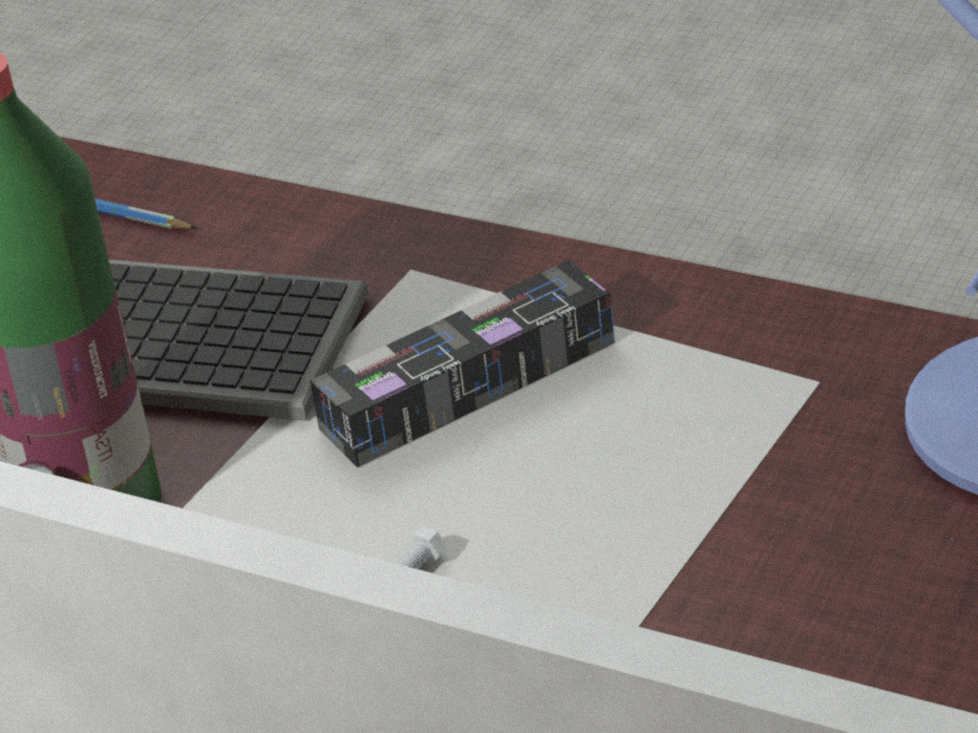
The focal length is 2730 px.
(1) Say the depth of the box at pixel x=462, y=363.
Solution: 1.65 m
(2) Looking at this photo, is the surface at x=712, y=390 or the surface at x=171, y=144 farther from where the picture was taken?
Solution: The surface at x=171, y=144
(3) Compare the depth of the surface at x=673, y=28 and the surface at x=276, y=327. Which is farther?
Solution: The surface at x=673, y=28
(4) Say which is nearer to the lens: the surface at x=454, y=365 or the surface at x=937, y=245.
Solution: The surface at x=454, y=365
(5) From the camera, how far is the surface at x=571, y=303?
Solution: 1.68 m
(6) distance the box at pixel x=462, y=363 and the surface at x=276, y=327
Solution: 0.15 m
(7) Next, the distance between the surface at x=673, y=28 and the surface at x=454, y=365.
Solution: 2.22 m
(8) Using depth, how far is the surface at x=171, y=144 from the surface at x=937, y=245?
Solution: 1.05 m
